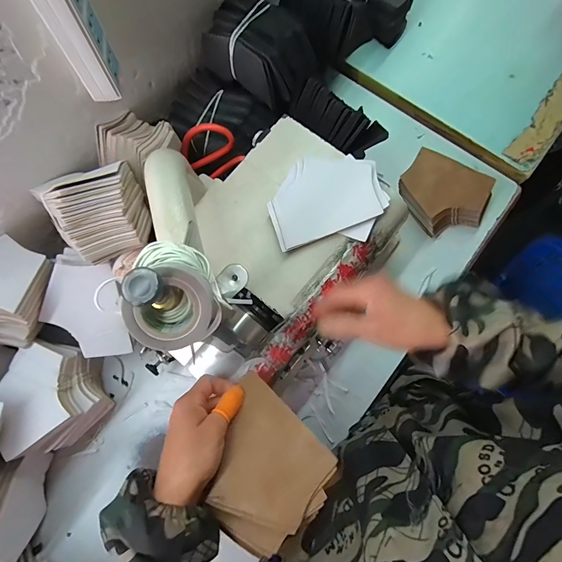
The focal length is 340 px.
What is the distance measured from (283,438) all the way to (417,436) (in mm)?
133

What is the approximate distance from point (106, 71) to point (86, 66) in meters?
0.020

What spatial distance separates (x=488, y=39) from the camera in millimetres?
638

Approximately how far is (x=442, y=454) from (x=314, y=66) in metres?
0.552

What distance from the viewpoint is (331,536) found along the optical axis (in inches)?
13.46

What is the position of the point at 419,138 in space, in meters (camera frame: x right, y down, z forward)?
(0.250, -0.258, 0.617)

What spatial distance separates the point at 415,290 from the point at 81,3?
1.832 feet

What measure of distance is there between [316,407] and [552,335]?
32.2 cm

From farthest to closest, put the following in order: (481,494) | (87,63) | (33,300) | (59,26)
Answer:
(33,300), (87,63), (59,26), (481,494)

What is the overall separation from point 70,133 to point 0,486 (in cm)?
45.9

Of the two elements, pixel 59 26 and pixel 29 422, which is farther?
pixel 29 422

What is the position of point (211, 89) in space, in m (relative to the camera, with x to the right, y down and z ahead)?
(-0.106, -0.291, 0.519)

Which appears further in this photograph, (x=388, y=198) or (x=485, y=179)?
(x=485, y=179)

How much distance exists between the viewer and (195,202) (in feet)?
1.453

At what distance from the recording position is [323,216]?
0.435 metres

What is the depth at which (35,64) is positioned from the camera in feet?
1.196

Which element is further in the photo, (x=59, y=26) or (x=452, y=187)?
(x=452, y=187)

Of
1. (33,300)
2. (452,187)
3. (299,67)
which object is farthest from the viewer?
(452,187)

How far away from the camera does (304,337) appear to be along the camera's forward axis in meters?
0.415

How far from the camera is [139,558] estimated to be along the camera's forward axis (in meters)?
0.263

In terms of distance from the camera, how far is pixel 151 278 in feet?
0.632

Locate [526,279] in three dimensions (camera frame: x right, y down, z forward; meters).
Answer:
(0.844, -0.005, 1.175)

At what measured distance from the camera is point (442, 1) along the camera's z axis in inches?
26.08
